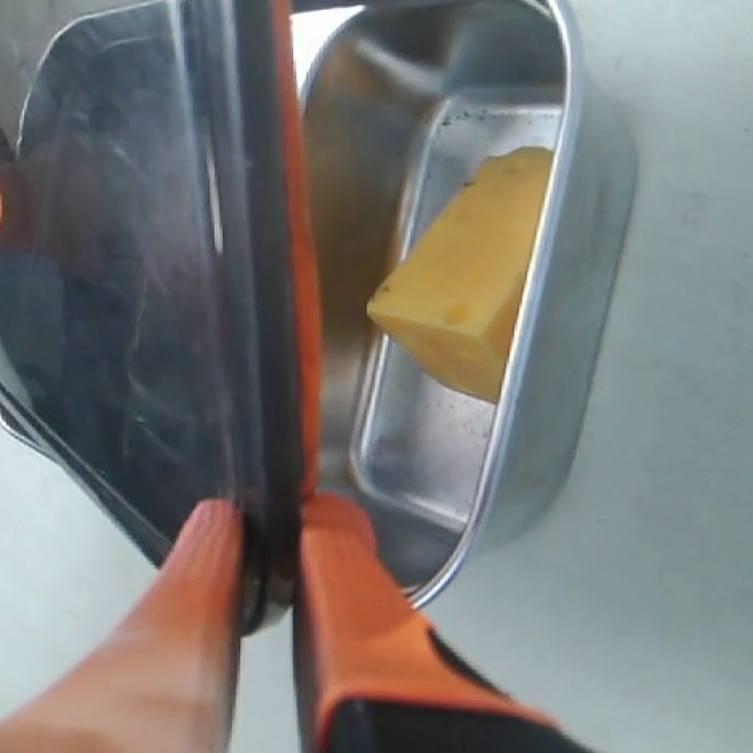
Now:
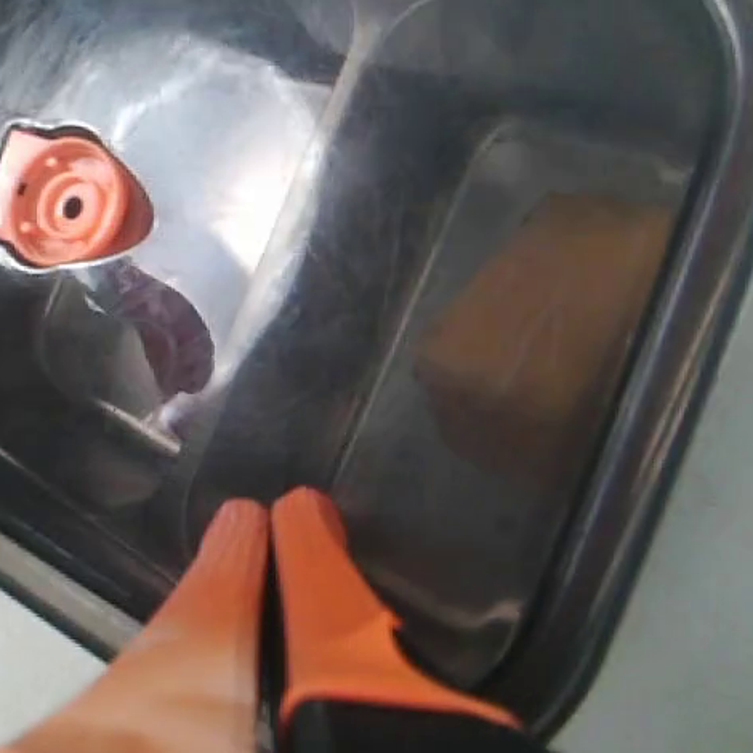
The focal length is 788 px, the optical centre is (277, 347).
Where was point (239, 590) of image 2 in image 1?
on the gripper
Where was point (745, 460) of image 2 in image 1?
[742, 358]
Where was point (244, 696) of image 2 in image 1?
on the gripper
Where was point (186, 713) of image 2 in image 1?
on the gripper
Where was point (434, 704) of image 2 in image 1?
on the gripper
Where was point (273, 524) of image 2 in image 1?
on the gripper
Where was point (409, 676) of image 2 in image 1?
on the gripper
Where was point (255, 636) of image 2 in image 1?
on the gripper
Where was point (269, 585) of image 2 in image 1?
on the gripper
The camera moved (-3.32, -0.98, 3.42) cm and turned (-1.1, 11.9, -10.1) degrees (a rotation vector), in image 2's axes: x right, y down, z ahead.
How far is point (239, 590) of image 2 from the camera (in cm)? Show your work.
In image 1: it moves with the camera, so can't triangulate
Depth ~ 8.8 cm
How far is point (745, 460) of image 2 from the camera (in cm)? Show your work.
In image 1: (742, 358)
Lens distortion: small
With the camera's turn undone = (742, 358) rotated by (1.1, -11.9, 10.1) degrees = (537, 403)
Parallax in x = 537 - 745 = -208 px
Pixels from centre = 537 - 277 = 260 px
Depth = (focal length * move right - pixels from centre * move ahead) / parallax = (788 * (-3.32) - 260 * 3.42) / (-208) = (-2616.16 - 889.2) / (-208) = -3505.36 / (-208) = 16.9 cm
